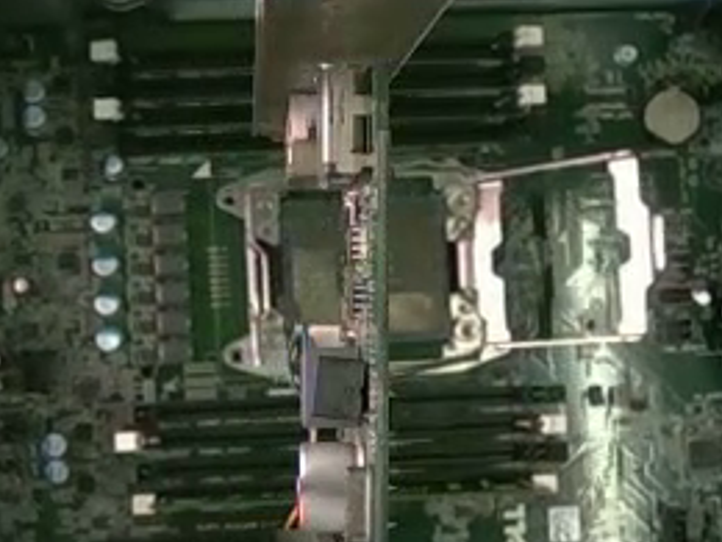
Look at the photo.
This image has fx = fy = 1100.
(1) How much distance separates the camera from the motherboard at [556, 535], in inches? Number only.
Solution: 15.5
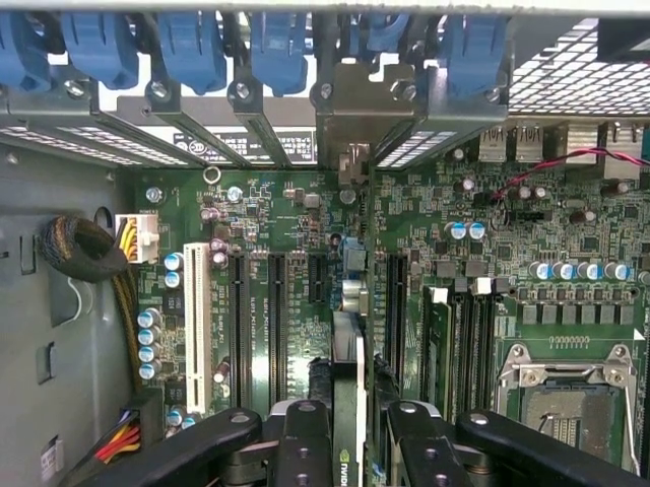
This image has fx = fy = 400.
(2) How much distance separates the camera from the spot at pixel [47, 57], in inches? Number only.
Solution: 3.6
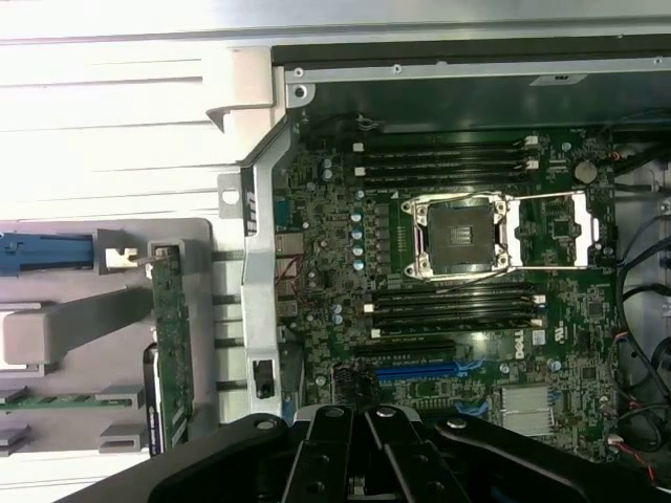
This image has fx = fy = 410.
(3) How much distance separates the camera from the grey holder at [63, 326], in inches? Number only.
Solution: 9.6
